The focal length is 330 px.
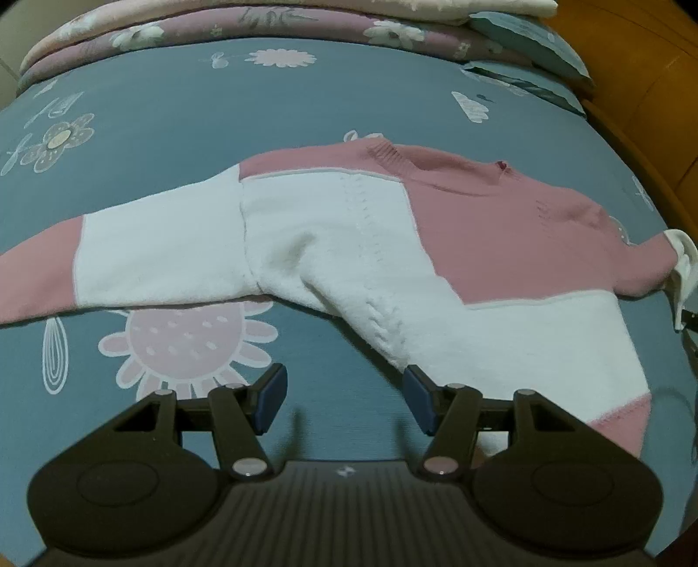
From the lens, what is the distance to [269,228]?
0.871 ft

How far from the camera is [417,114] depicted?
0.447 metres

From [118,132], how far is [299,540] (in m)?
0.535

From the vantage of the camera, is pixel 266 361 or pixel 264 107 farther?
pixel 264 107

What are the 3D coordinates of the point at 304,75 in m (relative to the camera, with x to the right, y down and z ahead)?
(-0.075, -0.394, 0.486)

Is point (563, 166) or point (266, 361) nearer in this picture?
point (266, 361)

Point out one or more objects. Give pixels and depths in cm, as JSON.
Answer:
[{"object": "sweater", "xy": [349, 244], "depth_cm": 26.1}, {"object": "blue bed sheet", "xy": [305, 96], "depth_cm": 43.5}]

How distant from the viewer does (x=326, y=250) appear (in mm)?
247

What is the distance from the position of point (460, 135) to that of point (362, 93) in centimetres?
17.6

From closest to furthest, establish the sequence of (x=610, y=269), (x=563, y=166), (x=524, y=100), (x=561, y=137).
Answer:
(x=610, y=269), (x=563, y=166), (x=561, y=137), (x=524, y=100)

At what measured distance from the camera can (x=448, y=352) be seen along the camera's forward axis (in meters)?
0.192

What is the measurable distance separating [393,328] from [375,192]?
0.165m

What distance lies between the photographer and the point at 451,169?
14.05 inches

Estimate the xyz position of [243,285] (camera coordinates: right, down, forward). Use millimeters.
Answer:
(-78, -8, 240)

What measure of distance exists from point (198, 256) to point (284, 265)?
0.075 m

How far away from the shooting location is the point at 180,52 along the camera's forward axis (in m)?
0.569

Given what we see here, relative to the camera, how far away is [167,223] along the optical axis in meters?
0.263

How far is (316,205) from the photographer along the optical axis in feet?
0.957
